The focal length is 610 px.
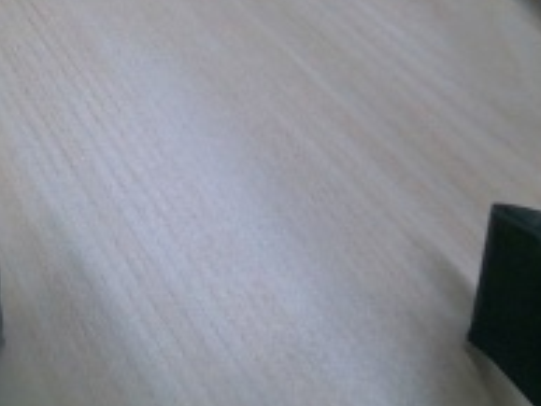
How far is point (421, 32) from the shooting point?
0.141 metres

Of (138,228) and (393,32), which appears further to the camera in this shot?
(393,32)

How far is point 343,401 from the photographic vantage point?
100 millimetres

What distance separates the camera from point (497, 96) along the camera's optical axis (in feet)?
0.441

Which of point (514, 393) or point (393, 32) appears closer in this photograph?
point (514, 393)

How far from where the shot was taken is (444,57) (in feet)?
0.454

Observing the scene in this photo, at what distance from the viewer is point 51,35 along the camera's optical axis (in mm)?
130

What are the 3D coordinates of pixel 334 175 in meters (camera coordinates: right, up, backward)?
(0.012, 0.005, -0.121)

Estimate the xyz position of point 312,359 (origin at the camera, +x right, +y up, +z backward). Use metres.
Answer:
(0.007, -0.026, -0.103)

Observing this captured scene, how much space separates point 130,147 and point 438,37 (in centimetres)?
7.3

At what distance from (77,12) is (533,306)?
10.9 cm

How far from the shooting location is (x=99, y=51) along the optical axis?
0.425ft

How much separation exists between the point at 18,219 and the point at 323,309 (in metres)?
0.058

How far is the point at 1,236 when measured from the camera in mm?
107

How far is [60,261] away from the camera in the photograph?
0.106m

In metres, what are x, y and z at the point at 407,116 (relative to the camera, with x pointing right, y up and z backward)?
(0.027, 0.018, -0.129)

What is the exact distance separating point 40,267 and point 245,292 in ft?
0.120

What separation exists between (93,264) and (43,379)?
0.071 ft

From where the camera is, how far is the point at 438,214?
4.69 inches

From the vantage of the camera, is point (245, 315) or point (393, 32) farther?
point (393, 32)

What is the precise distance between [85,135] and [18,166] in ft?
0.048
